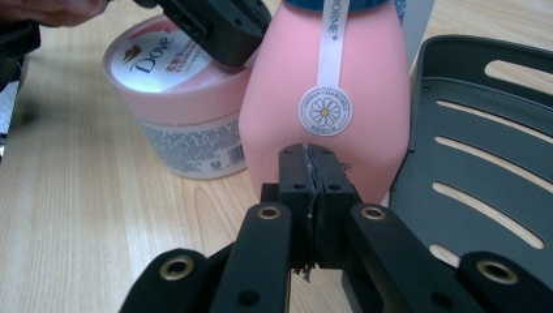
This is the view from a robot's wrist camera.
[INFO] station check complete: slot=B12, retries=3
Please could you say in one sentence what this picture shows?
The picture shows black grippers close to a pink jar and a pink bottle on a wooden surface, beside a dark slotted tray.
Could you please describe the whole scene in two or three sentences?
A pink Dove jar and a pink bottle with a dark blue cap and a round daisy label stand on a light wooden surface, with a dark slotted tray to the right. A black gripper with its jaws together is in the foreground, and another black gripper reaches in from the top left near the jar, where part of a hand is also visible.
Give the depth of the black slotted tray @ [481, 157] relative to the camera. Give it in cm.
18.1
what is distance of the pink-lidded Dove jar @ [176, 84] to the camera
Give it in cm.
13.4
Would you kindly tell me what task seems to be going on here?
Grippers seem to be being used to handle the toiletries, possibly to move them into the tray.
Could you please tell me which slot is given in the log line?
Slot B12.
